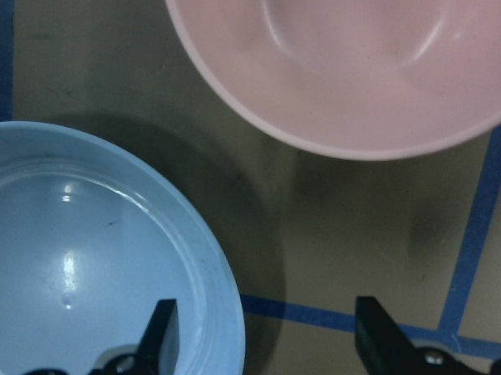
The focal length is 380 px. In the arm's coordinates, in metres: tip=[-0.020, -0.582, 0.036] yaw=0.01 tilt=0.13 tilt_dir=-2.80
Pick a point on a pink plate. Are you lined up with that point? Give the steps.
Pink plate: pixel (350, 67)
Where the gripper would land: (270, 280)
Error right in the image ≈ 0.035 m
Error up in the image ≈ 0.104 m
Image right, in the arm's axes = (cos(yaw), sin(yaw)) = (cos(0.01), sin(0.01)) = (1.000, 0.010)
Image up, in the arm's axes = (-sin(yaw), cos(yaw)) = (-0.010, 1.000)
Move = error right × image right + error up × image up = 0.035 × (1.000, 0.010) + 0.104 × (-0.010, 1.000) = (0.034, 0.104) m
Target = tip + move = (-0.020, -0.582) + (0.034, 0.104) = (0.014, -0.478) m
Length of the move = √(0.034² + 0.104²) = 0.109 m
Lined up (within 0.02 m)? 0.109 ≥ 0.02, so no
